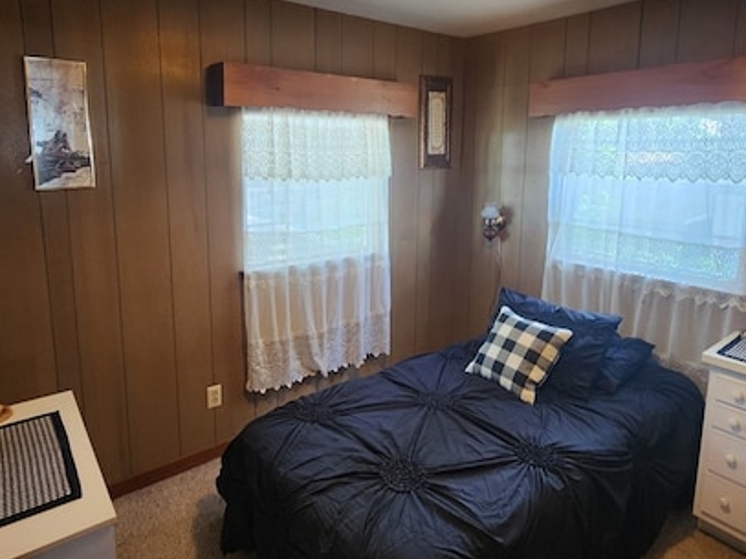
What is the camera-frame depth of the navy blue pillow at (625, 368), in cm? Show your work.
Edges: (641, 338), (603, 393)
Real span across the line of sight ≈ 30.1 cm
Span in pixels = √((641 - 603)² + (393 - 338)²) = 67 px
Focal length ≈ 500 px
Distance from the camera = focal length · real span / span in pixels = 500 · 30.1 / 67 = 224.6 cm
